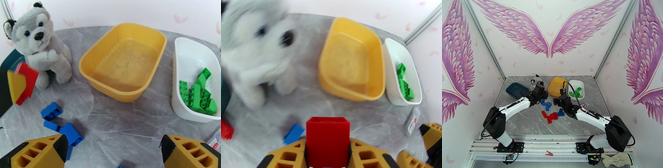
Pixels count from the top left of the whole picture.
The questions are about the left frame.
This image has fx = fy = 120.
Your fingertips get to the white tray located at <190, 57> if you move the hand 25.7 centimeters to the right, 2.0 centimeters up and 26.5 centimeters forward.
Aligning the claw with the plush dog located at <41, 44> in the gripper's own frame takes 14.7 centimeters to the left and 7.0 centimeters up.
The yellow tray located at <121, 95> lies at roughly 20.6 centimeters from the camera.
